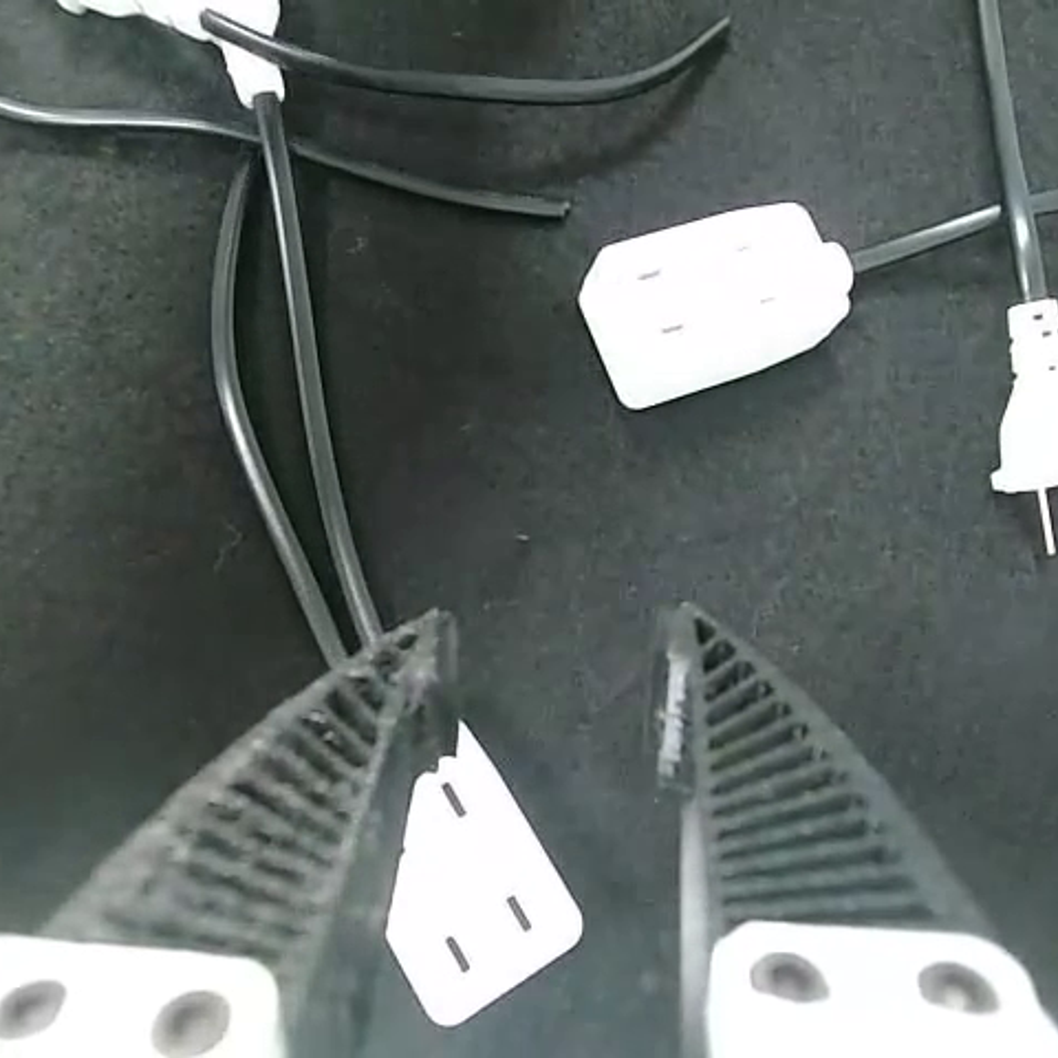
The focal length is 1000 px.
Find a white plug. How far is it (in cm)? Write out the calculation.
Pixel: (693, 307)
Opposite edges: (593, 338), (846, 256)
Span in the image = sqrt((846 - 593)^2 + (338 - 256)^2) = 266 px
Physical span ≈ 5.5 cm
Distance from the camera = focal length * physical span / span in the image = 1000 * 5.5 / 266 = 20.7 cm
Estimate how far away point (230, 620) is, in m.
0.191
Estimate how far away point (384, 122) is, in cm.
21.8
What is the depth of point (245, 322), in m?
0.205
